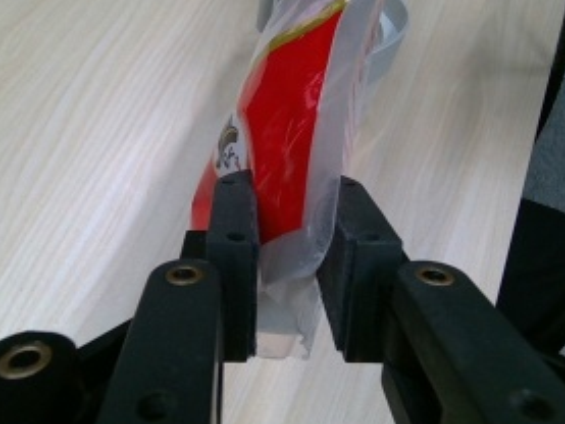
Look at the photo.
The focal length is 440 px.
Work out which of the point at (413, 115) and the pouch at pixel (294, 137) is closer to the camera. That would be the pouch at pixel (294, 137).
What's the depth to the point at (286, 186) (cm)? Somewhere near 10.5 cm.
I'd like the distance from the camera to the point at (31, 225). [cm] Around 30.5 cm.
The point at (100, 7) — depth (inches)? Close to 15.1 in.
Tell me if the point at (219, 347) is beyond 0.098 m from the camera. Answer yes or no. no
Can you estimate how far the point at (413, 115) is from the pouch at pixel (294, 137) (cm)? About 29.3 cm, straight-line.
